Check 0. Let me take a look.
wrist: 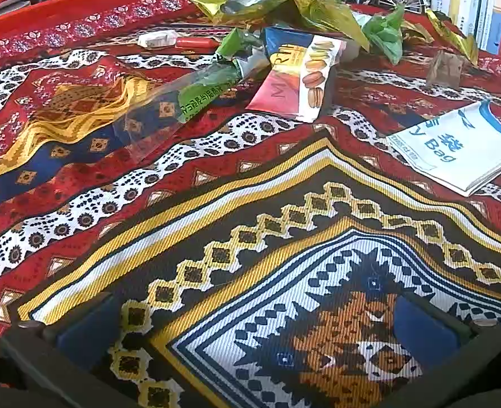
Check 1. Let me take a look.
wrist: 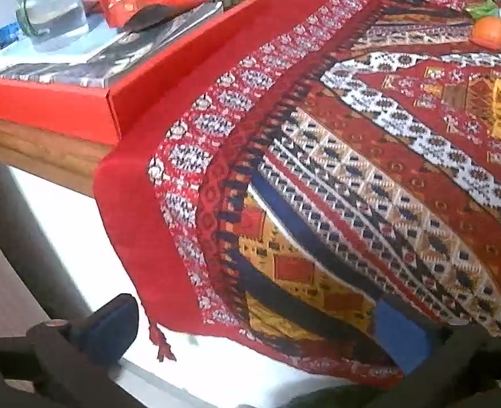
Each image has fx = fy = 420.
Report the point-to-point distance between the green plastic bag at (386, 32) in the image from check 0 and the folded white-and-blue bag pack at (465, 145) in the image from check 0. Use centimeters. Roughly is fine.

roughly 16cm

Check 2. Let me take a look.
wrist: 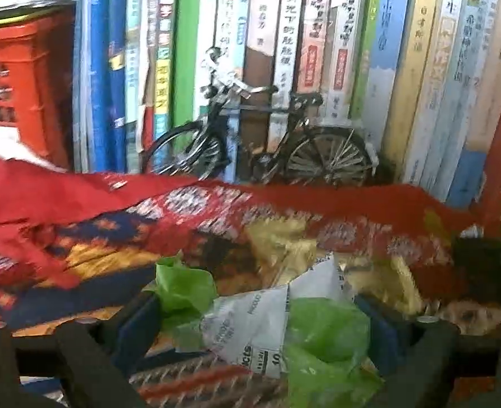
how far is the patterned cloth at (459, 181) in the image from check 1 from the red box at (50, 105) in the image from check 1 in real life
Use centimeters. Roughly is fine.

35cm

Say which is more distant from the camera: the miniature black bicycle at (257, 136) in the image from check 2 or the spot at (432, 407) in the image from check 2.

Looks like the miniature black bicycle at (257, 136) in the image from check 2.

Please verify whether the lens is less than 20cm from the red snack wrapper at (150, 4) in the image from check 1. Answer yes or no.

no

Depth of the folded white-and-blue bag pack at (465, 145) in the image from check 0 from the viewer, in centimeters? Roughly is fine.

Its depth is about 25cm.

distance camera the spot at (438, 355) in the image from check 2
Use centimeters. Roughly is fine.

Roughly 8cm from the viewpoint.

